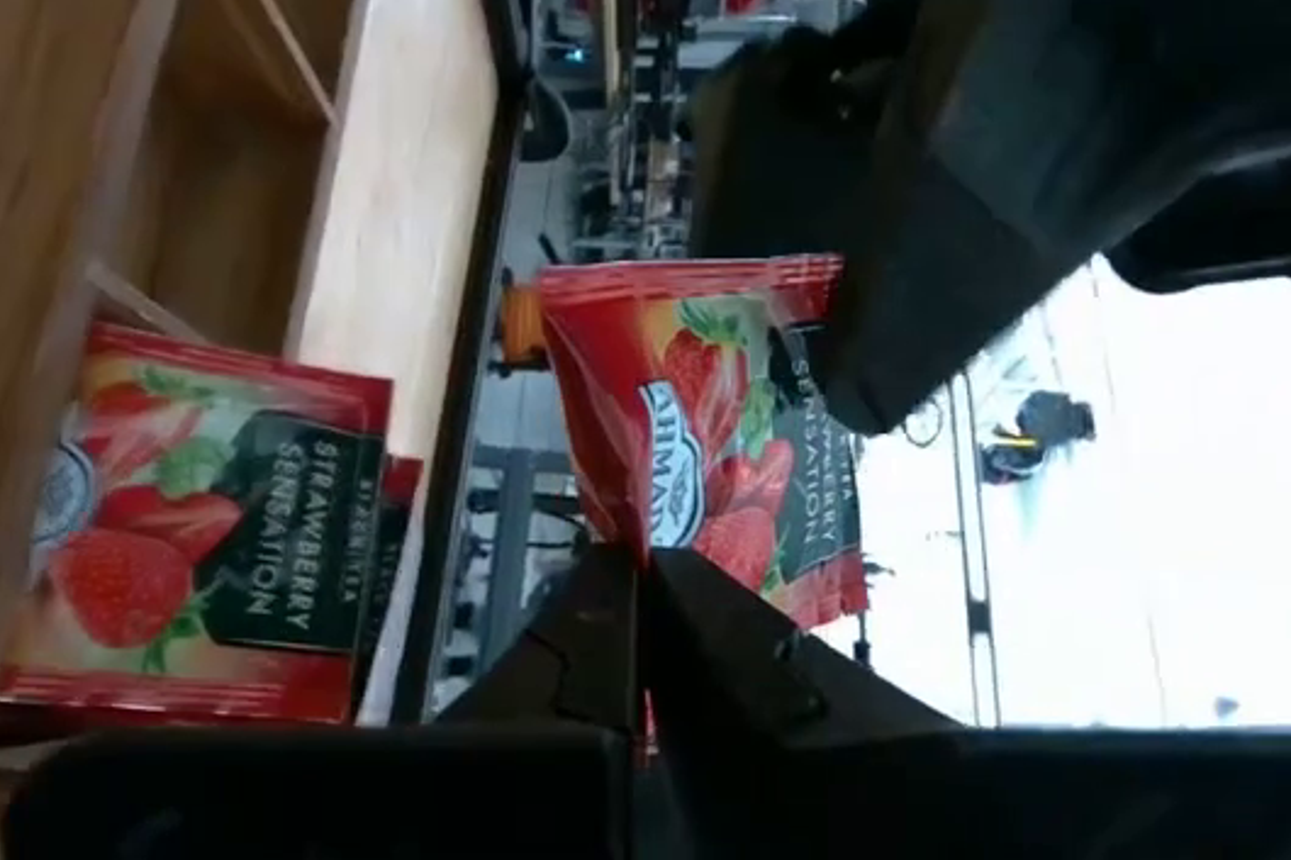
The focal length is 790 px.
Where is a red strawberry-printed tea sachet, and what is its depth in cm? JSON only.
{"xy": [710, 444], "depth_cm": 11.4}
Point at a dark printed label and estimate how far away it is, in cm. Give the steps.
Pixel: (281, 573)
Opposite edges: (270, 645), (303, 419)
Size in pixels = sqrt((303 - 270)**2 + (645 - 419)**2) = 228 px
Real size ~ 4.3 cm
Depth = focal length * real size / size in pixels = 790 * 4.3 / 228 = 14.9 cm
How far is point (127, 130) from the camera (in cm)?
13.3
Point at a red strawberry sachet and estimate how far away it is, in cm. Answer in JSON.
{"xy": [196, 605], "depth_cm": 13.9}
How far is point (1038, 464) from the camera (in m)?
3.618
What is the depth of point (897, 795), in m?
0.041
